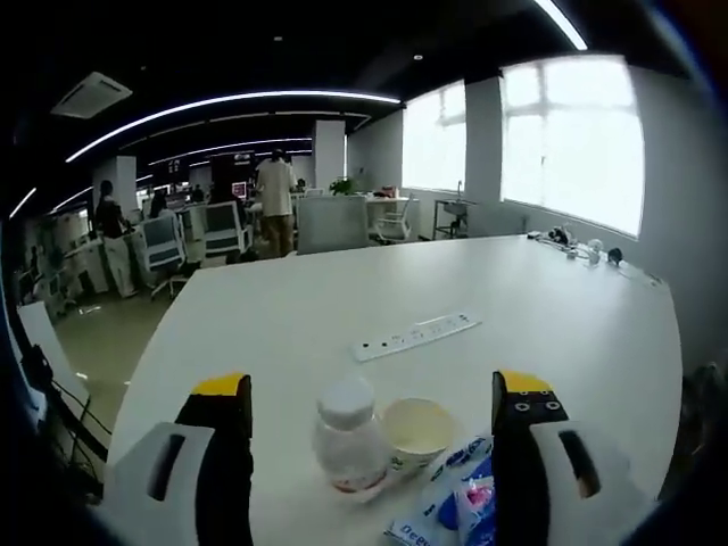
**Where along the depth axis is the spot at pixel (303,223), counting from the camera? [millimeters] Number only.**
1521

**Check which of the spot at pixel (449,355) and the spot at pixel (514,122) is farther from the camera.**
spot at pixel (514,122)

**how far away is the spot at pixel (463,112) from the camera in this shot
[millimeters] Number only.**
2749

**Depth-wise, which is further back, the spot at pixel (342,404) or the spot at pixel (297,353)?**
spot at pixel (297,353)

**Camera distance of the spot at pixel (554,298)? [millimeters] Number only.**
565

